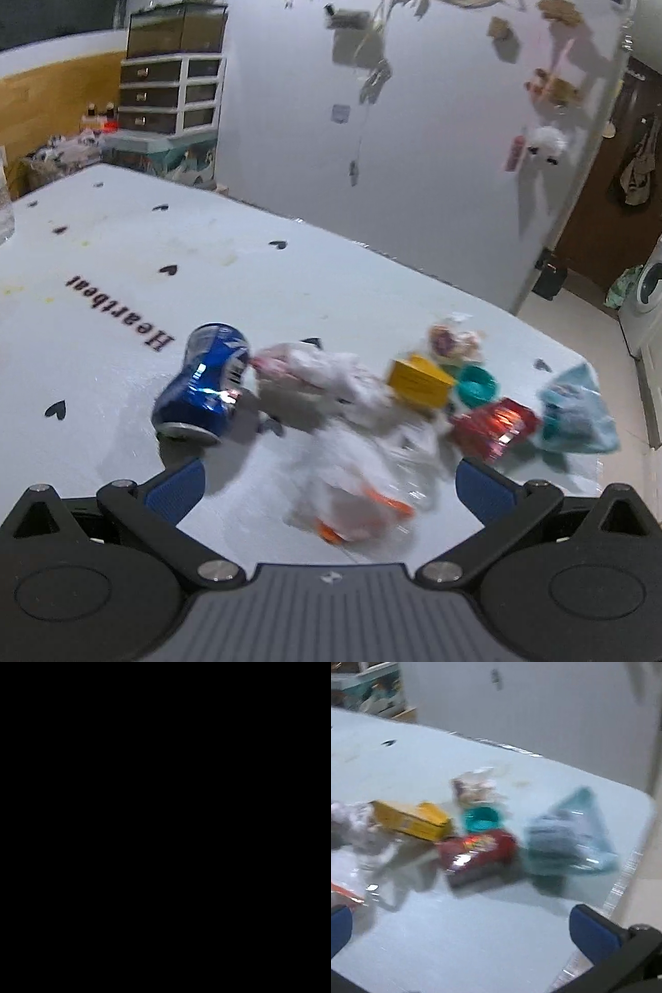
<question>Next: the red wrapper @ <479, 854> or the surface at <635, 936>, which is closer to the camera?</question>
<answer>The surface at <635, 936></answer>
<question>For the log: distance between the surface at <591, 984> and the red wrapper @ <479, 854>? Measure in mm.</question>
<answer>299 mm</answer>
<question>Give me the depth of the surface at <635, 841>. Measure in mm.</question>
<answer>404 mm</answer>
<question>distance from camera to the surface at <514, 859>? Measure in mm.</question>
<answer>383 mm</answer>
